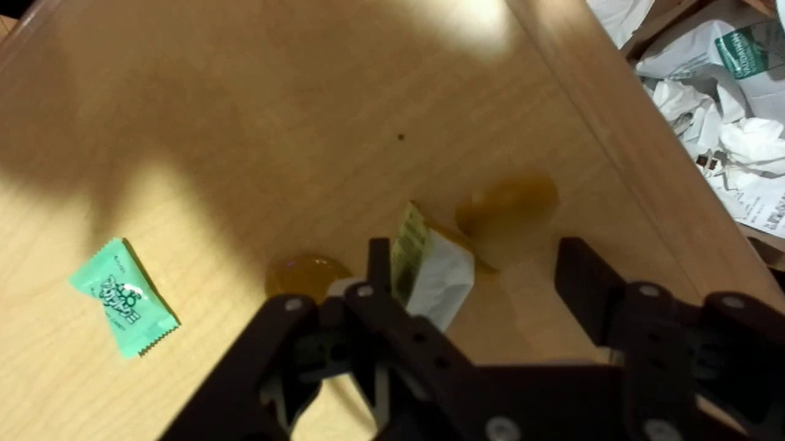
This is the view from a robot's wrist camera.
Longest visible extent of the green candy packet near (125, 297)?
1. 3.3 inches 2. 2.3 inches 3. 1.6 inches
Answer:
2
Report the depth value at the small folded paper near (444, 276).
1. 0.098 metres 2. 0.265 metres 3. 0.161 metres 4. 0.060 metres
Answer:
3
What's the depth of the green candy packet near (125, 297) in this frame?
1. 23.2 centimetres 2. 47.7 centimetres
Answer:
1
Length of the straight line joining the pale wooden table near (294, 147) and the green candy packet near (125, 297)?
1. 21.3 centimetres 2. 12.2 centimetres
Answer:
2
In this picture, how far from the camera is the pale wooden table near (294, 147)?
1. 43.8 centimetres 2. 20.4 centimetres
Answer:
2
